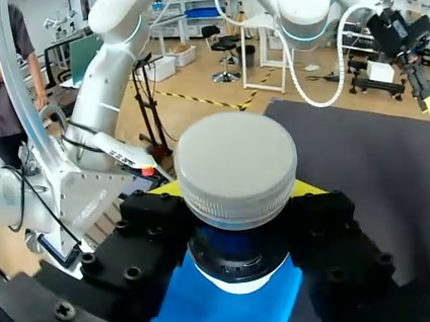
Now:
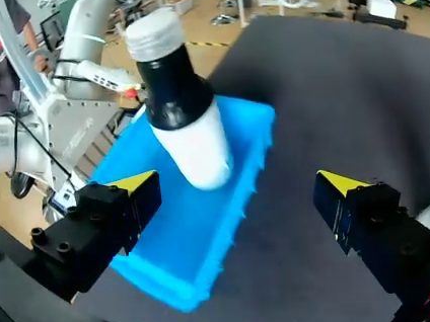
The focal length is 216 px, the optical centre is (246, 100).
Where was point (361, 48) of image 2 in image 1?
[373, 142]
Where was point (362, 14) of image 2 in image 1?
[361, 79]
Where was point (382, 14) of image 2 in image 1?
[381, 79]
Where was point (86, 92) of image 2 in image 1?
[99, 163]
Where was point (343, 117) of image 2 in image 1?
[358, 217]
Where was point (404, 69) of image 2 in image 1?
[409, 161]
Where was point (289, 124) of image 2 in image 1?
hidden
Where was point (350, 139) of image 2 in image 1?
hidden
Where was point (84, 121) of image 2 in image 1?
[98, 192]
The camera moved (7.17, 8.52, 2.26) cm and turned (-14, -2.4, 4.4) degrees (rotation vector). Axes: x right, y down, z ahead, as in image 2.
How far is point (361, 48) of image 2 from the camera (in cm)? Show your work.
In image 1: (373, 142)
Lens distortion: too large to triangulate
Estimated depth ~ 42.8 cm
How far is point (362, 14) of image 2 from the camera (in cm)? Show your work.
In image 1: (361, 79)
Lens distortion: too large to triangulate
Estimated depth ~ 194.6 cm
